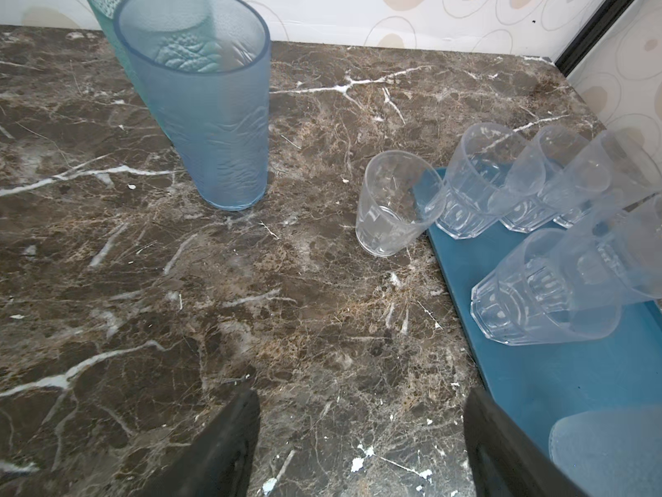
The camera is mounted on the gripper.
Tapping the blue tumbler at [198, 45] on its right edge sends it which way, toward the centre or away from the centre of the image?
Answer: Away from the centre
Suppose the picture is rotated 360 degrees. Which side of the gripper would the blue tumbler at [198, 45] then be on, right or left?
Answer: Left
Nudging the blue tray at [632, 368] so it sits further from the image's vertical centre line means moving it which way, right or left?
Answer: Right
